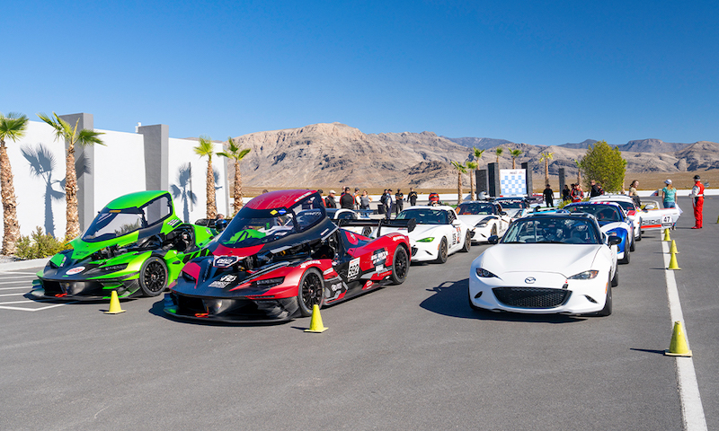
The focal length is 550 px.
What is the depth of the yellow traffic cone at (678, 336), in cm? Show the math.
Edge pixels: (678, 320), (678, 356)
Physical span: about 36.4 cm
Span in pixels = 356 - 320 = 36 px
Depth = focal length * physical span / span in pixels = 550 * 36.4 / 36 = 556.1 cm
